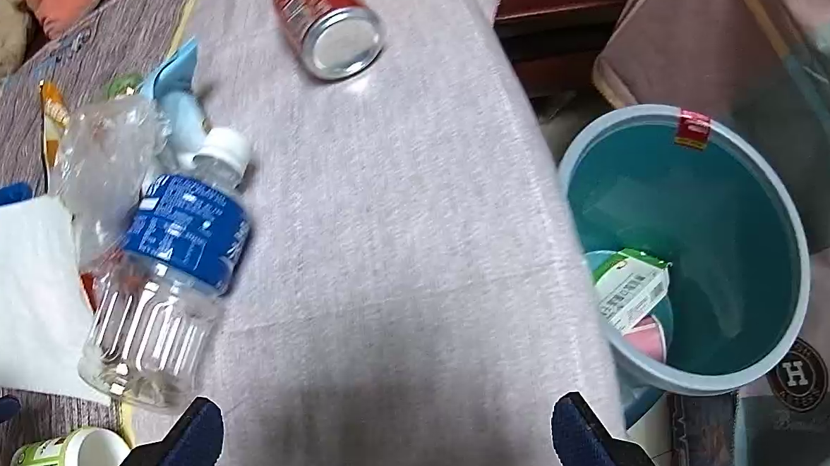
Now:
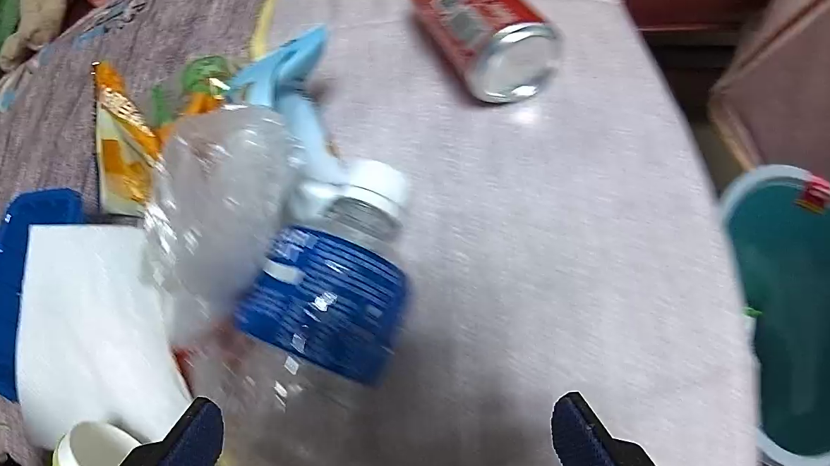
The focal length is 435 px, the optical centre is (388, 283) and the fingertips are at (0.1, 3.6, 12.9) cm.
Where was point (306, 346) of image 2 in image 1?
[157, 250]
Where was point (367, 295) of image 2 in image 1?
[202, 214]
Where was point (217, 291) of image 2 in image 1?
[107, 223]
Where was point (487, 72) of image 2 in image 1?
[314, 53]
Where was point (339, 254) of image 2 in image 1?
[185, 187]
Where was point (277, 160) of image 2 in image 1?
[149, 130]
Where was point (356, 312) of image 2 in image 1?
[193, 225]
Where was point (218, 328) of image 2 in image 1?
[110, 252]
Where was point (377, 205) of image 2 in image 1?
[223, 158]
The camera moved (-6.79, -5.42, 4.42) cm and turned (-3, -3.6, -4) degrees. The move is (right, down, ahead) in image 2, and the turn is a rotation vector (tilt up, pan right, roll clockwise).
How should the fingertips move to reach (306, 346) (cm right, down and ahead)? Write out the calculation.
In image 1: (157, 250)
Lens distortion: significant, but it mostly cancels in the depth
With the camera's turn undone = (157, 250) rotated by (3, 3.6, 4) degrees = (193, 214)
Parallax in y = 214 - 346 = -132 px
Pixels from centre = 214 - 283 = -69 px
Depth = (focal length · move down - pixels from centre · move ahead) / parallax = (435 · (-5.42) - (-69) · 4.42) / (-132) = (-2357.7 - (-304.98)) / (-132) = -2052.72 / (-132) = 15.6 cm
Right of the camera = (x - centre x) · depth / focal length = (306 - 388) · 15.6 / 435 = -2.9 cm
Down from the camera = (y - centre y) · depth / focal length = (346 - 283) · 15.6 / 435 = 2.3 cm
Offset = (right, down, depth) - fingertips = (-2.9, 2.3, 15.6) - (0.1, 3.6, 12.9) = (-3.0, -1.3, 2.7) cm
Between the fingers? no
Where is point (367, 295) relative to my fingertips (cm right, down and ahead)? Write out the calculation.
In image 1: (202, 214)
Lens distortion: too large to triangulate
Depth by eye ≈ 15.7 cm
Right of the camera = (x - centre x) · depth / focal length = (367 - 388) · 15.7 / 435 = -0.8 cm
Down from the camera = (y - centre y) · depth / focal length = (295 - 283) · 15.7 / 435 = 0.4 cm
Offset = (right, down, depth) - fingertips = (-0.8, 0.4, 15.7) - (0.1, 3.6, 12.9) = (-0.9, -3.2, 2.8) cm
Between the fingers? no
